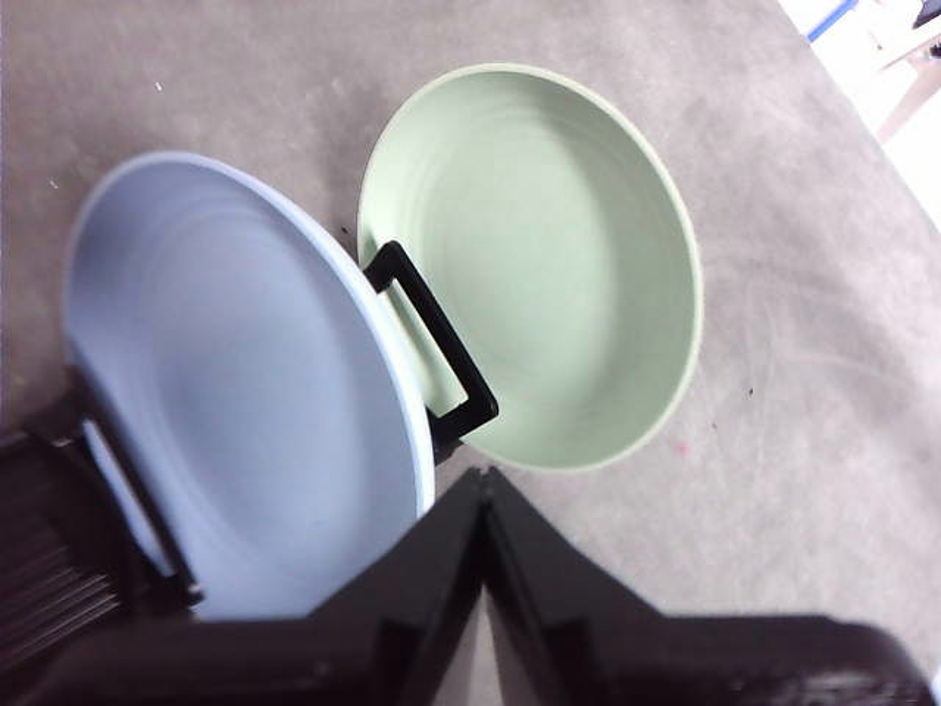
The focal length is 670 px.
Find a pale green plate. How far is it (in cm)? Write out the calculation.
Pixel: (537, 265)
Edges: (434, 81), (643, 441)
Span in pixels = sqrt((643 - 434)**2 + (441 - 81)**2) = 416 px
True span ~ 19.1 cm
Distance = focal length * true span / span in pixels = 670 * 19.1 / 416 = 30.8 cm
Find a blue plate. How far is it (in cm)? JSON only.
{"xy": [237, 396], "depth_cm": 27.8}
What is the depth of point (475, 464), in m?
0.408
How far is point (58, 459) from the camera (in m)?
0.303
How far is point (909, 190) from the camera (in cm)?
71.2
